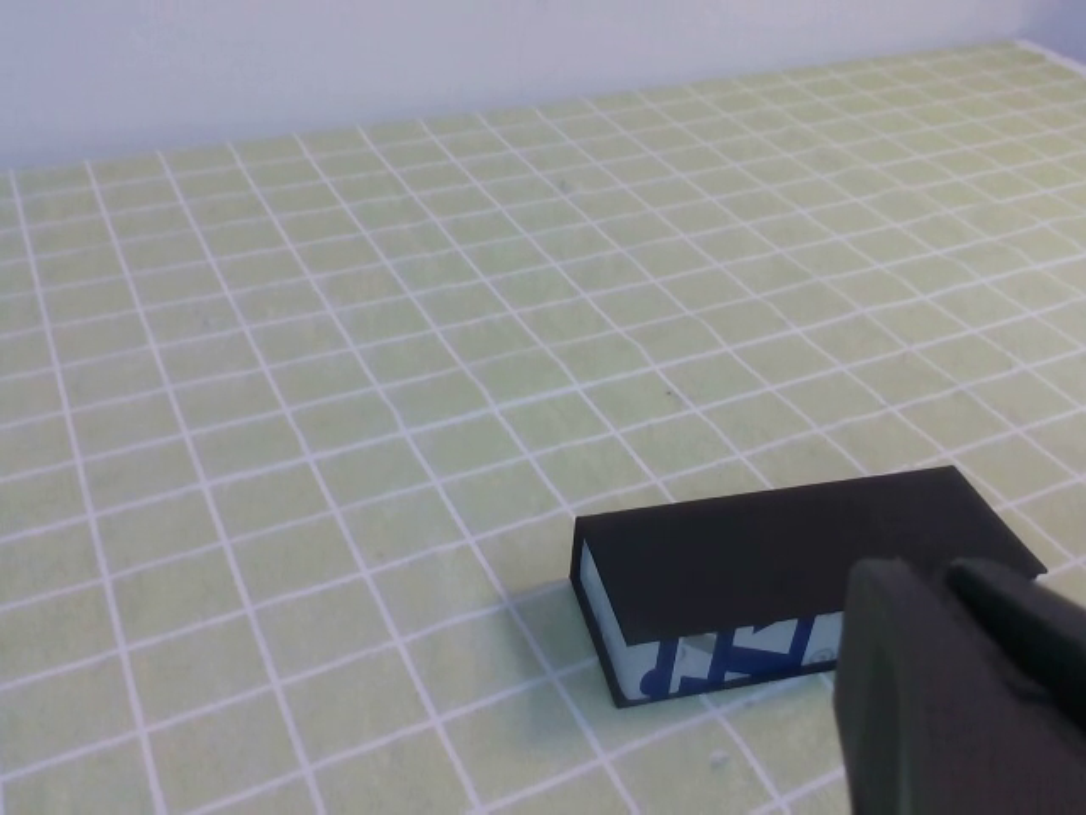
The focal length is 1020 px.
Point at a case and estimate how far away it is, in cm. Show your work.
Pixel: (796, 579)
Endpoints: (582, 616), (1016, 536)
Size in the image = √((1016 - 582)² + (616 - 536)²) = 441 px
Actual size ≈ 17.1 cm
Distance = focal length · actual size / size in the image = 1020 · 17.1 / 441 = 39.6 cm
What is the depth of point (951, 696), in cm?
8.0
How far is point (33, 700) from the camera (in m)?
0.382
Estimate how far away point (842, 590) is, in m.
0.378
